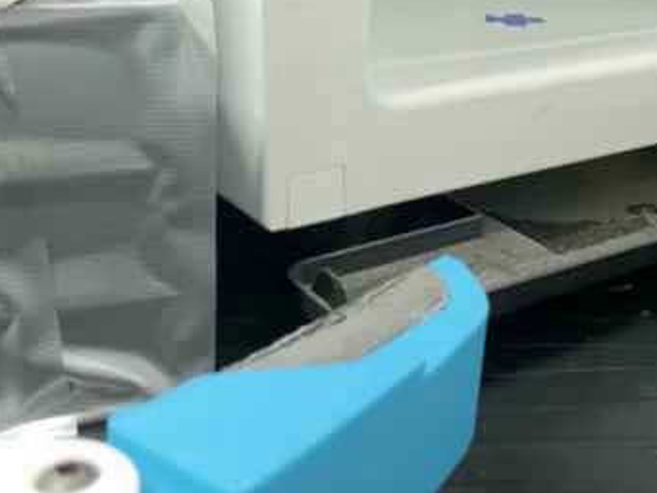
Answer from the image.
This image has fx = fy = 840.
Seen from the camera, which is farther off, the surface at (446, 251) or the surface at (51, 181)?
The surface at (446, 251) is further away.
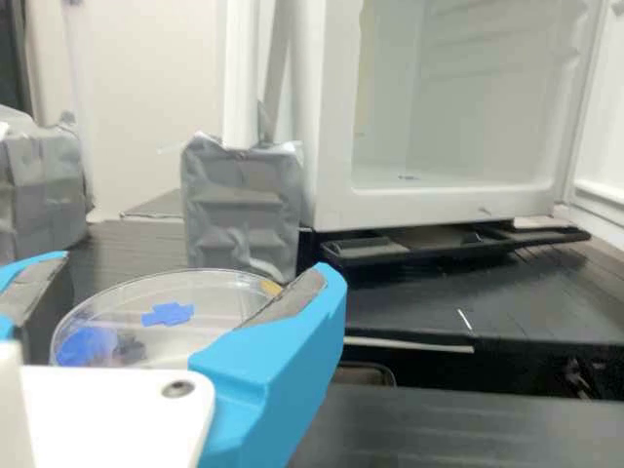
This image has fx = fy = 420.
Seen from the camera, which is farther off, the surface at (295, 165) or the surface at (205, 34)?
The surface at (205, 34) is further away.
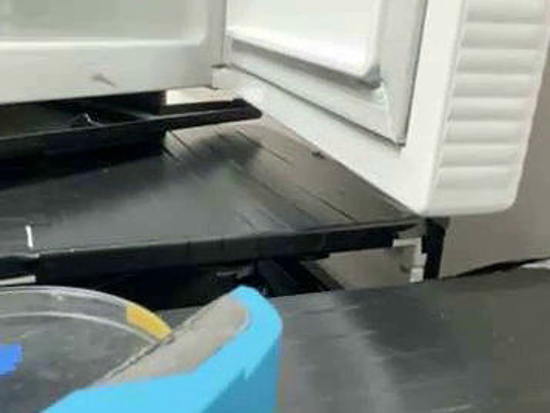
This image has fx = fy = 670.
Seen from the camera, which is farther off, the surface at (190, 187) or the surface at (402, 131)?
The surface at (190, 187) is further away.
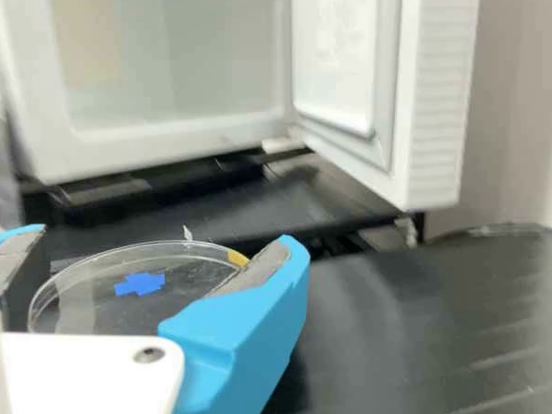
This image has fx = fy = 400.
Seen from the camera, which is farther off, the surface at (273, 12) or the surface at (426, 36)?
The surface at (273, 12) is further away.
